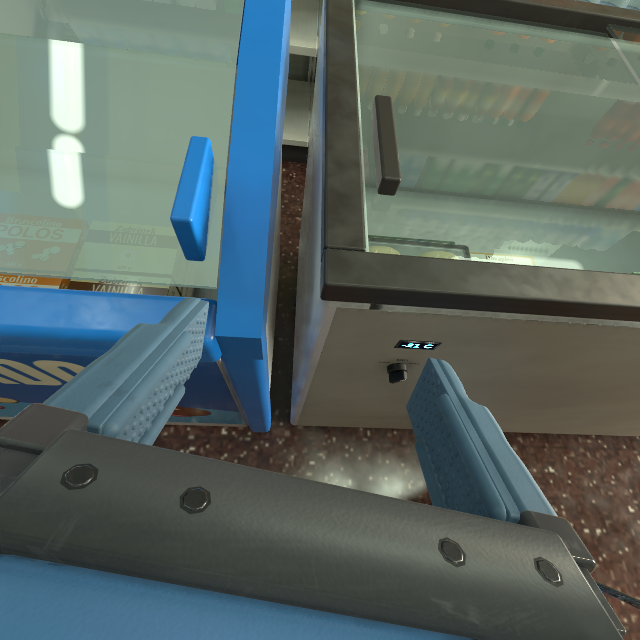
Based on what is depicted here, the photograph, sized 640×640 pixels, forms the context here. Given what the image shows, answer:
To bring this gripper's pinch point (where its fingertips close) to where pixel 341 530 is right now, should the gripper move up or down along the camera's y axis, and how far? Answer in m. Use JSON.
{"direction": "down", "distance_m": 0.018}

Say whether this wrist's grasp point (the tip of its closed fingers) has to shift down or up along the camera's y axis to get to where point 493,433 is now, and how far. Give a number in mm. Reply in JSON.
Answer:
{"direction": "down", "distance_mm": 20}

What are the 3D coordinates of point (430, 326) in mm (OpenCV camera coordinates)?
(133, 8, 419)

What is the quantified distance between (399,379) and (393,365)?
2.3 centimetres

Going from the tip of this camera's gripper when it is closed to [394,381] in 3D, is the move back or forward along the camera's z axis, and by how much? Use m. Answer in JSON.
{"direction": "forward", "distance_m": 0.391}

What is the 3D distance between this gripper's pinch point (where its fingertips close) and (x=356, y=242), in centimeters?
23.7

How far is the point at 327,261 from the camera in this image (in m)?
0.350

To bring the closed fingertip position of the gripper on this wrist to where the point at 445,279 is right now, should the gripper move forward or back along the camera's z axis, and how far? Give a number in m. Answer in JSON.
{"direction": "forward", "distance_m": 0.205}

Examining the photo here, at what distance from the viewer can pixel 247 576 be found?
0.047 meters

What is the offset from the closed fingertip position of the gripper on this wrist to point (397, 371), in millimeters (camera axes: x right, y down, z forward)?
(123, 64, 389)

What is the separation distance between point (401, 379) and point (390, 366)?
0.026 m

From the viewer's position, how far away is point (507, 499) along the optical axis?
0.087 meters

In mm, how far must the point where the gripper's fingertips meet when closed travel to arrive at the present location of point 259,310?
244

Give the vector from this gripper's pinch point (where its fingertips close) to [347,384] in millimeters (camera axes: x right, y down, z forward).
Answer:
(55, 105, 505)

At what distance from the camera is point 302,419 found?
100.1 cm

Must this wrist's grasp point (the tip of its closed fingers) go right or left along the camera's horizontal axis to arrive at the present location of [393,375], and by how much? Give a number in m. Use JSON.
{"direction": "right", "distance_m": 0.118}

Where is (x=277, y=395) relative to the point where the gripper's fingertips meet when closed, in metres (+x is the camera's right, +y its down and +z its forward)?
(-0.140, 0.237, 1.017)

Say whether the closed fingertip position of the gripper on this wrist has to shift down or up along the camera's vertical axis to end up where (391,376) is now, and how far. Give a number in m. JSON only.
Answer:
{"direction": "down", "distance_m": 0.073}

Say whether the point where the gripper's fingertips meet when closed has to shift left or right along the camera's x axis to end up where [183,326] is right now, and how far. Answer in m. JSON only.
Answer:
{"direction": "left", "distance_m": 0.044}

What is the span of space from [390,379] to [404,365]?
0.106ft
